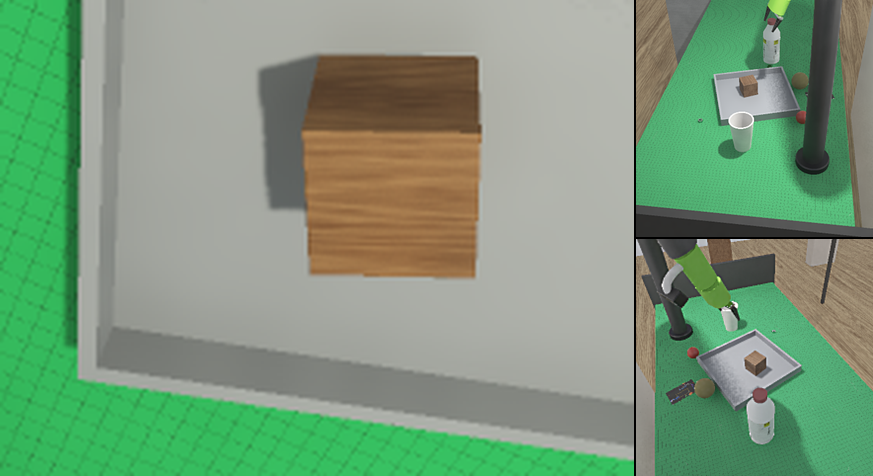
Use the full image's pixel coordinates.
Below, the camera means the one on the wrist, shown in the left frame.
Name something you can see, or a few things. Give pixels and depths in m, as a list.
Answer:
- block (392, 166): 0.308 m

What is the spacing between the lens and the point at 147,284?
40.3cm

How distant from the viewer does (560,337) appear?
398mm

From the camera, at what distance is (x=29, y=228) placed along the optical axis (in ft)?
1.304

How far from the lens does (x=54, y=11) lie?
0.349 meters
